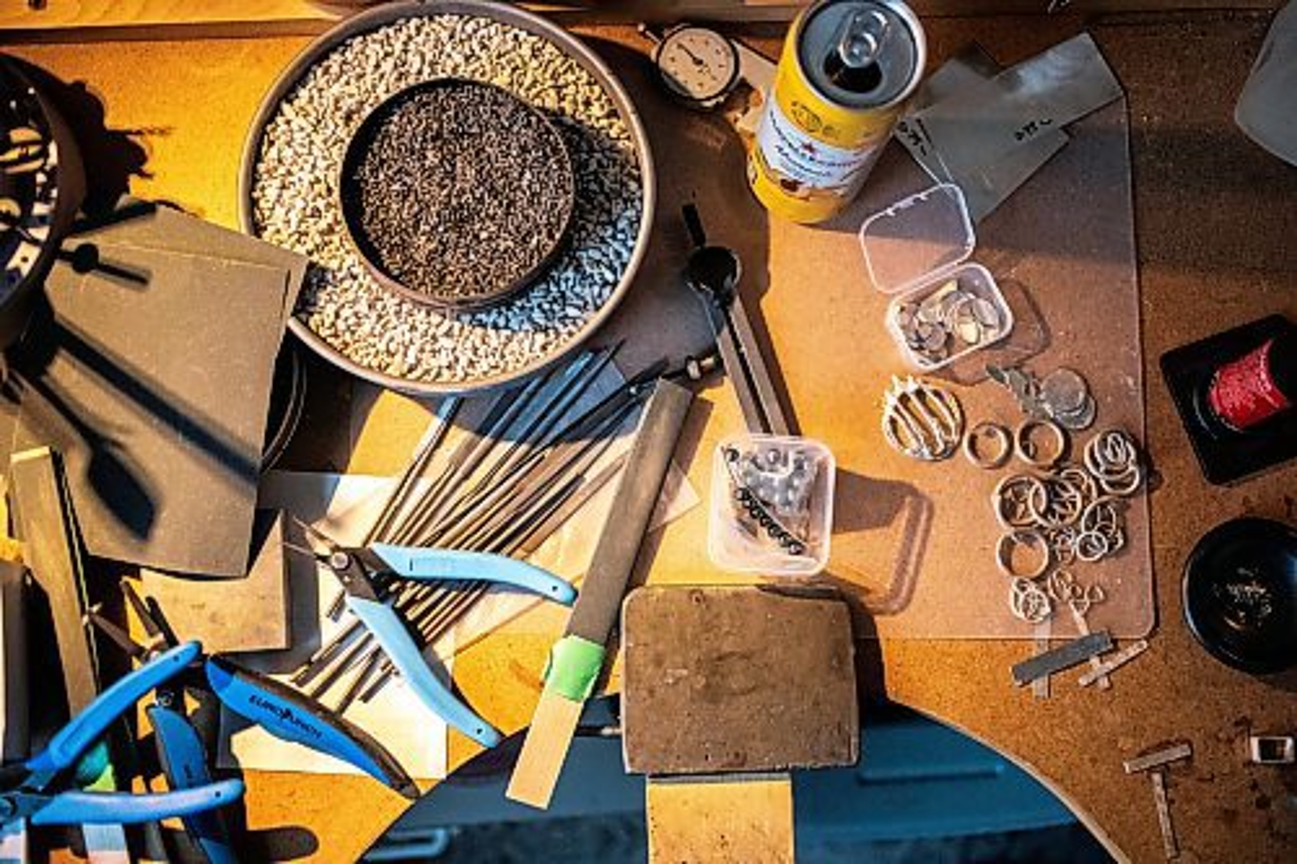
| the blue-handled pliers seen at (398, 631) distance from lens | 43.6 inches |
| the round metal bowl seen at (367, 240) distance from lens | 42.8 inches |
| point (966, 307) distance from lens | 45.4 inches |
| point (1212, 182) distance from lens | 45.8 inches |
